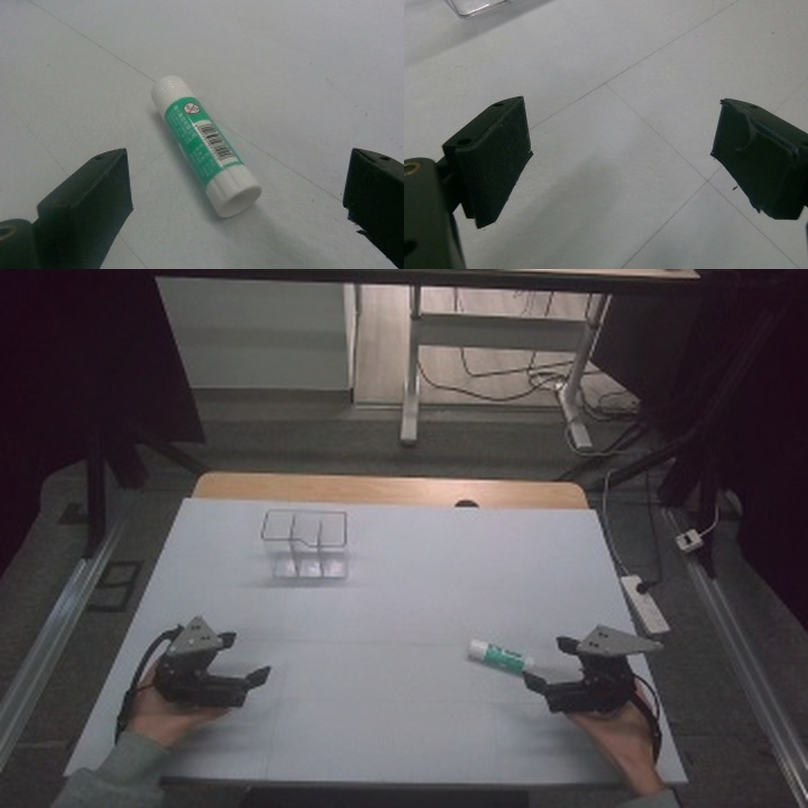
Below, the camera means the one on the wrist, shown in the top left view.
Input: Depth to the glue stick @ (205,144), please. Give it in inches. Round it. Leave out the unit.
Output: 6
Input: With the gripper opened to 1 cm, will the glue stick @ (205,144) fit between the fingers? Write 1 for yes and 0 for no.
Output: 0
